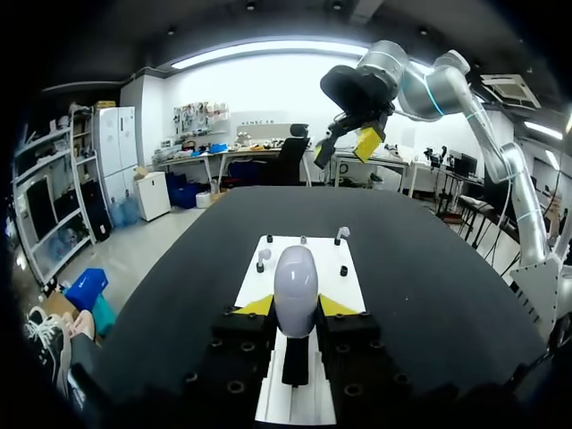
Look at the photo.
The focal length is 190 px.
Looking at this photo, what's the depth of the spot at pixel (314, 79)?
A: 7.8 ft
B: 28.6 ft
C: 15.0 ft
A
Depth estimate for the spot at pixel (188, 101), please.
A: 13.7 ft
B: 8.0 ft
B
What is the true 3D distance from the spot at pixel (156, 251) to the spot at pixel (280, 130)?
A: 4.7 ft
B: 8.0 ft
B
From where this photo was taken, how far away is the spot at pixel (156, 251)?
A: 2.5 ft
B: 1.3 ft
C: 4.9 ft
C
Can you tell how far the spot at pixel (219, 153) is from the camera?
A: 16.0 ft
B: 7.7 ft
B
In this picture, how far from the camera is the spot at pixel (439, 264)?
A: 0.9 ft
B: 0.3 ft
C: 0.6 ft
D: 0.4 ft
A
